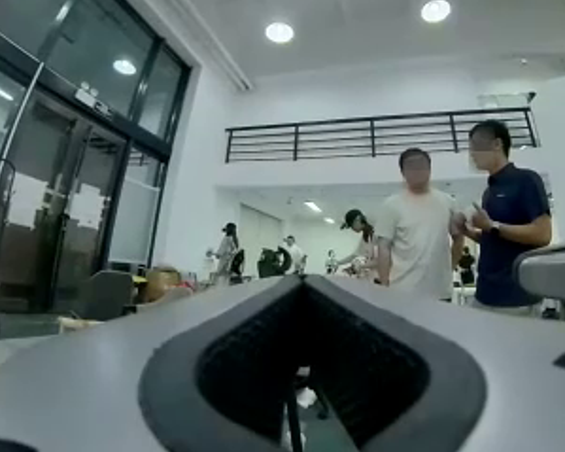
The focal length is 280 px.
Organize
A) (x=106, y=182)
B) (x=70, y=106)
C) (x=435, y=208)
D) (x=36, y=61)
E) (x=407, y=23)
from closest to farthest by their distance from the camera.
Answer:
(x=435, y=208) → (x=36, y=61) → (x=70, y=106) → (x=106, y=182) → (x=407, y=23)

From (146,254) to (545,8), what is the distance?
8914 millimetres

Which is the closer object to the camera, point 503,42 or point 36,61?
point 36,61

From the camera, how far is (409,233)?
1.70 meters

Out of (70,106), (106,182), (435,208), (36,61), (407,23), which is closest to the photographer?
(435,208)

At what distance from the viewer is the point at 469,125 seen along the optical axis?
13.745ft

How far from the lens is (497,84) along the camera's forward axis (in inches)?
168.32

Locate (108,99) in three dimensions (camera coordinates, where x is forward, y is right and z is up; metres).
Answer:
(3.386, -2.479, 1.619)

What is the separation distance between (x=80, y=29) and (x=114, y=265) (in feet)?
10.62

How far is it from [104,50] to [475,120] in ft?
20.06

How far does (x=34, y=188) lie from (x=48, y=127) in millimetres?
699

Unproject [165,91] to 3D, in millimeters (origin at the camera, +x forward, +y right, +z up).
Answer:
(4415, -2106, 2237)

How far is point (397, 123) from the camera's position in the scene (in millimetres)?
4646

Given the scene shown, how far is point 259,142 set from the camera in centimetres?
552.3

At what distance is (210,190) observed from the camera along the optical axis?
5.41 meters

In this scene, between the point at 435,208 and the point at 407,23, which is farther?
the point at 407,23

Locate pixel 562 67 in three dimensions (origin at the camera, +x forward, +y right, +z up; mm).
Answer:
(3732, 5877, 2824)

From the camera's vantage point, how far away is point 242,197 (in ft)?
21.78

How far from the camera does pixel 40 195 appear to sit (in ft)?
8.90

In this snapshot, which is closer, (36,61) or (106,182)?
(36,61)

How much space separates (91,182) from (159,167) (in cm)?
139.6

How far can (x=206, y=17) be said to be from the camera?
14.292ft

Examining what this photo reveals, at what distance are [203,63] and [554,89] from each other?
6.36 meters
